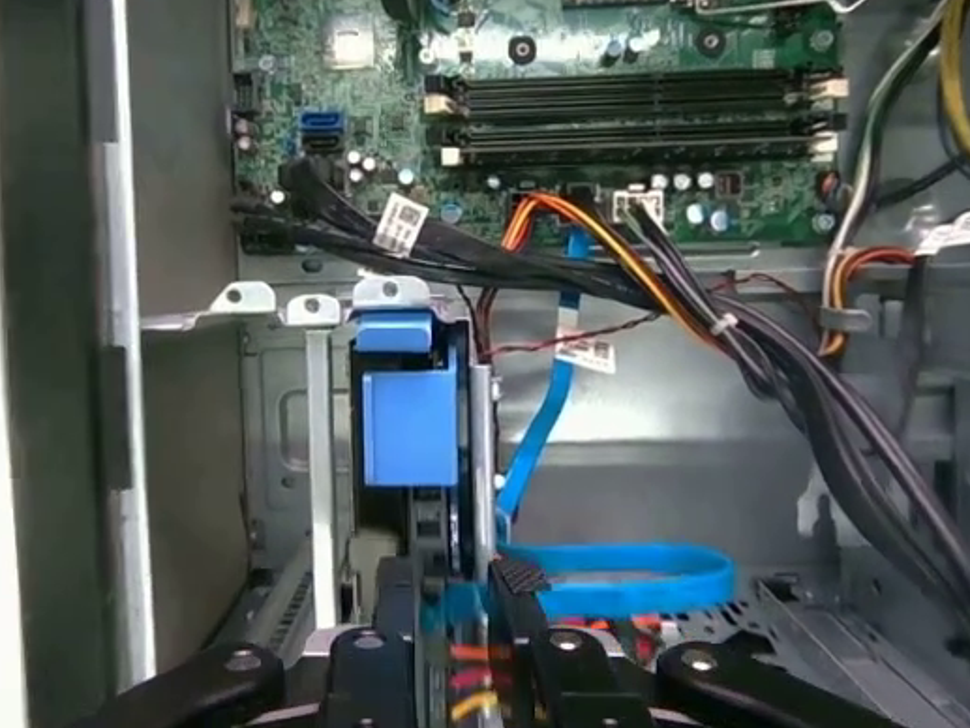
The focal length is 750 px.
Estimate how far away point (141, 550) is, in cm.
16.5
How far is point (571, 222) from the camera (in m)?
0.272
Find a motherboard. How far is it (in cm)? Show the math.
Location: (475, 27)
Endpoints: (235, 42), (841, 47)
Span in the image = sqrt((841 - 235)^2 + (47 - 42)^2) = 606 px
Physical span: about 24.4 cm
Distance from the camera = focal length * physical span / span in the image = 750 * 24.4 / 606 = 30.2 cm
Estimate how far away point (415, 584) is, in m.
0.146
